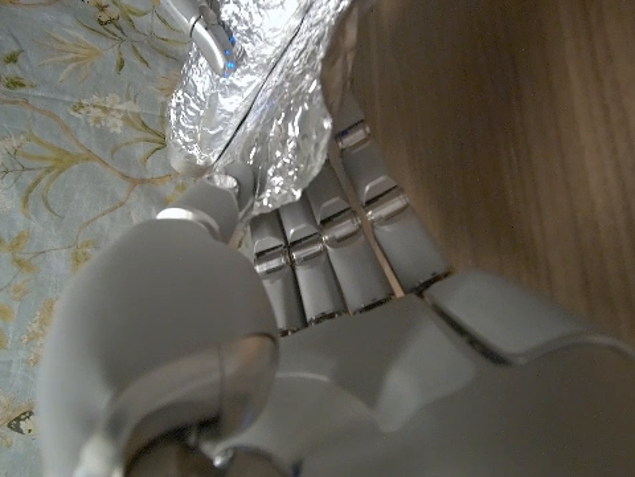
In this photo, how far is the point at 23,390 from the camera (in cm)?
34.2

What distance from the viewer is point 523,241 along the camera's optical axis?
167mm

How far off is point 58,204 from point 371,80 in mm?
472

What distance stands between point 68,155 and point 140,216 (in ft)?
0.467

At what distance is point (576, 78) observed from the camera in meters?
0.151

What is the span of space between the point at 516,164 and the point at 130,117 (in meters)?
0.581

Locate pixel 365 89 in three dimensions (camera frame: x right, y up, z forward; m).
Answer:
(0.049, 0.144, 0.320)

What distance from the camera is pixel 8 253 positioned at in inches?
14.68

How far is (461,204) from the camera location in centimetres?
20.4

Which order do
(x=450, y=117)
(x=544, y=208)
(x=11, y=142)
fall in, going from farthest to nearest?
1. (x=11, y=142)
2. (x=450, y=117)
3. (x=544, y=208)

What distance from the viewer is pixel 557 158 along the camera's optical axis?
0.510 ft

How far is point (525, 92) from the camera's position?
0.171 meters

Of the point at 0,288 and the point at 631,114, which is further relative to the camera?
the point at 0,288

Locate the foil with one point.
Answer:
[258,119]

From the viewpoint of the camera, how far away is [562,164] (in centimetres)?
15.3

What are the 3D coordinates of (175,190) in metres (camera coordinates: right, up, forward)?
(-0.255, 0.079, 0.505)

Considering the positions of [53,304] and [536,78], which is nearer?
[536,78]

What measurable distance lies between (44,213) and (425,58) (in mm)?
526
